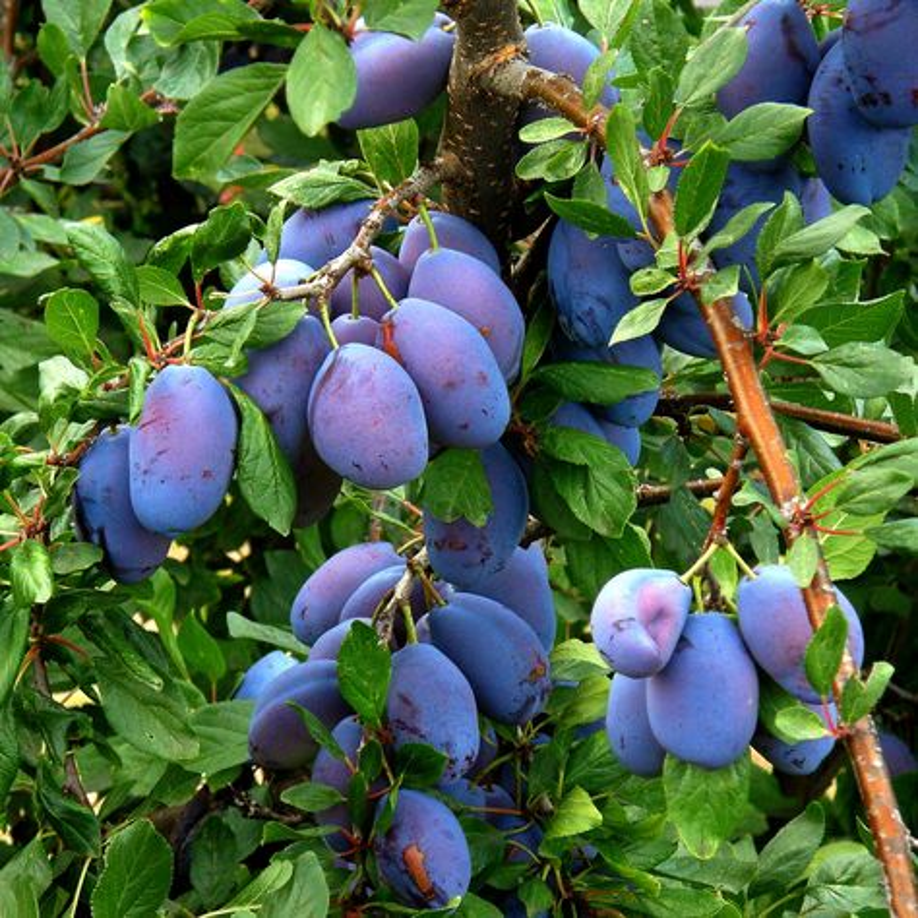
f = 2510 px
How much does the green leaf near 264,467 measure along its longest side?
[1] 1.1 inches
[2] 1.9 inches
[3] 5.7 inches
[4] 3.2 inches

2

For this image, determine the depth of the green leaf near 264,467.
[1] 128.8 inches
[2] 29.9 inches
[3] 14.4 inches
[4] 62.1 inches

2

